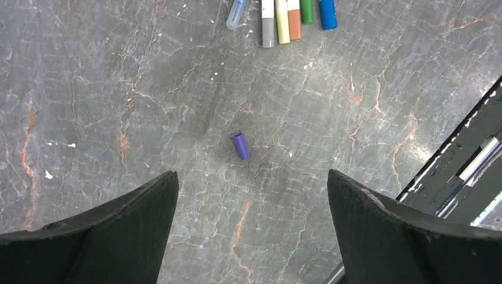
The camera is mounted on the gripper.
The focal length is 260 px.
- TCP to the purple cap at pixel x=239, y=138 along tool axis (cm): 11.5
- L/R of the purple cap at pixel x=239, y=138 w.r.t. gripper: left
